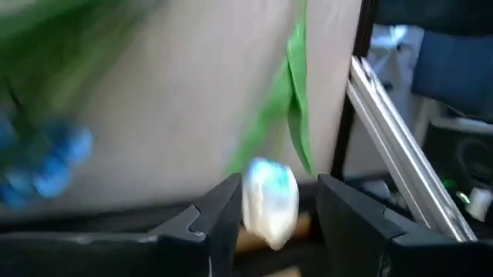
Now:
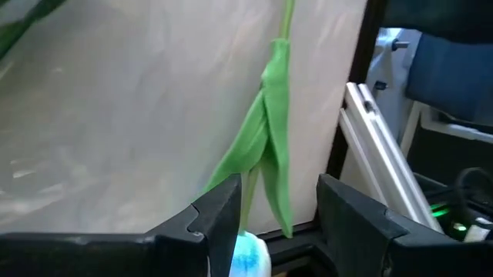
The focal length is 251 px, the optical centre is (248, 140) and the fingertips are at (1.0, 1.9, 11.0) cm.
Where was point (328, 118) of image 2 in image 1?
[337, 86]
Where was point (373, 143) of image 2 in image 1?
[377, 110]
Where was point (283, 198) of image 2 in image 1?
[305, 143]
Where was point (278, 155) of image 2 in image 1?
[301, 105]
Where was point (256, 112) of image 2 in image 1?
[283, 75]
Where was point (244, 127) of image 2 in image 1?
[273, 89]
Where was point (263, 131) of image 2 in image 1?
[290, 89]
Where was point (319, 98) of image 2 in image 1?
[329, 71]
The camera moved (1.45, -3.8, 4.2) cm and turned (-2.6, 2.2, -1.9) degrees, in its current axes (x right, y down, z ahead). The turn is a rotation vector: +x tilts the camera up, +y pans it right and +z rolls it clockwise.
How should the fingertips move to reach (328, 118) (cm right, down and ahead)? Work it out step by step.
Match in image 1: (337, 86)
Lens distortion: small
With the camera's turn undone = (337, 86) rotated by (2.6, -2.2, 1.9) degrees = (329, 78)
Disparity in y = 78 - 118 = -40 px
Pixels from centre = 78 - 140 = -62 px
Depth = (focal length × move down - pixels from centre × move ahead) / disparity = (251 × (-3.8) - (-62) × 4.2) / (-40) = (-953.8 - (-260.4)) / (-40) = -693.4 / (-40) = 17.3 cm
Right of the camera = (x - centre x) × depth / focal length = (328 - 248) × 17.3 / 251 = 5.5 cm
Down from the camera = (y - centre y) × depth / focal length = (118 - 140) × 17.3 / 251 = -1.5 cm
Offset = (right, down, depth) - fingertips = (5.5, -1.5, 17.3) - (1.0, 1.9, 11.0) = (4.5, -3.4, 6.3) cm
Would the fingertips close on that exact spot? no
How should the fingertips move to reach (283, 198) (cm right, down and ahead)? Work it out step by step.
Match in image 1: (305, 143)
Lens distortion: small
With the camera's turn undone = (305, 143) rotated by (2.6, -2.2, 1.9) degrees = (295, 133)
Disparity in y = 133 - 198 = -65 px
Pixels from centre = 133 - 140 = -7 px
Depth = (focal length × move down - pixels from centre × move ahead) / disparity = (251 × (-3.8) - (-7) × 4.2) / (-65) = (-953.8 - (-29.4)) / (-65) = -924.4 / (-65) = 14.2 cm
Right of the camera = (x - centre x) × depth / focal length = (283 - 248) × 14.2 / 251 = 2.0 cm
Down from the camera = (y - centre y) × depth / focal length = (198 - 140) × 14.2 / 251 = 3.3 cm
Offset = (right, down, depth) - fingertips = (2.0, 3.3, 14.2) - (1.0, 1.9, 11.0) = (1.0, 1.4, 3.2) cm
Would the fingertips close on that exact spot? no
